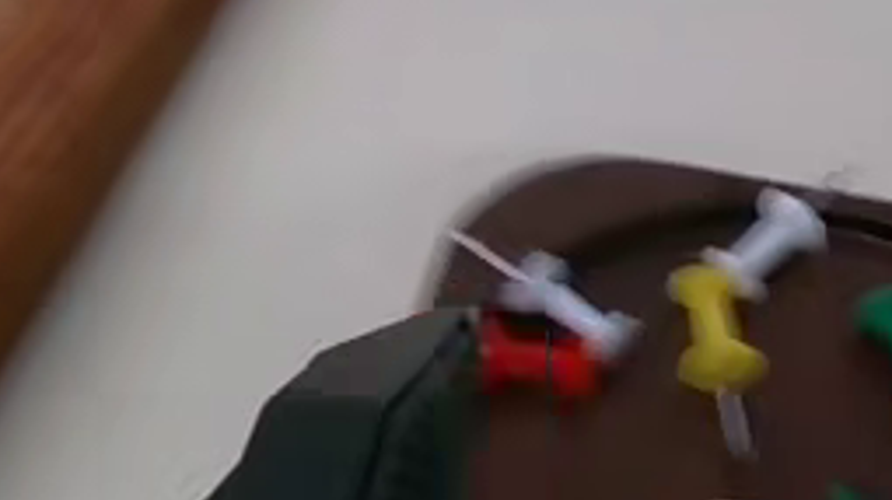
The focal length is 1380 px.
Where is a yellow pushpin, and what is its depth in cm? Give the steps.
Location: (715, 365)
Endpoints: (679, 269), (748, 426)
Span in pixels = sqrt((748 - 679)^2 + (426 - 269)^2) = 171 px
Physical span ≈ 2.0 cm
Distance from the camera = focal length * physical span / span in pixels = 1380 * 2.0 / 171 = 16.1 cm
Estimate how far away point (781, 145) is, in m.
0.190
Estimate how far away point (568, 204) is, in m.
0.168
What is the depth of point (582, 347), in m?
0.158
